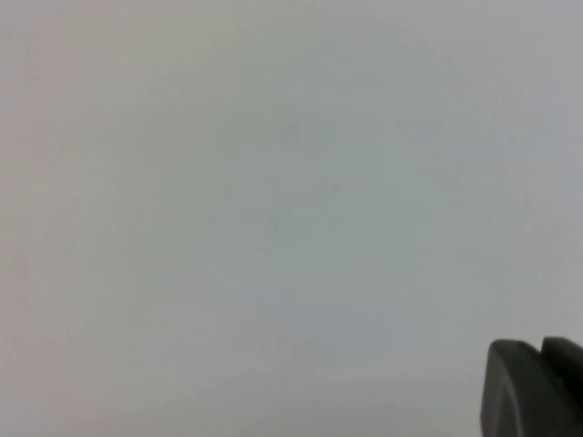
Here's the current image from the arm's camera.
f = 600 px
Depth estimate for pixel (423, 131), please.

Depth: 34.8 centimetres.

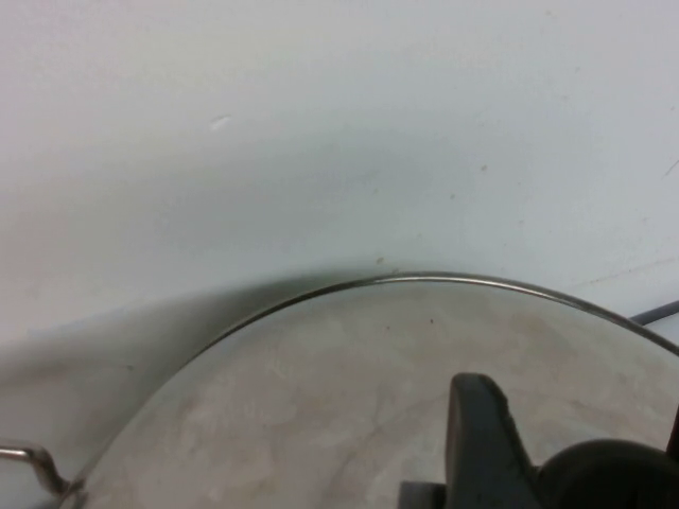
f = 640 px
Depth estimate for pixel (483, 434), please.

Depth: 8.9 centimetres.

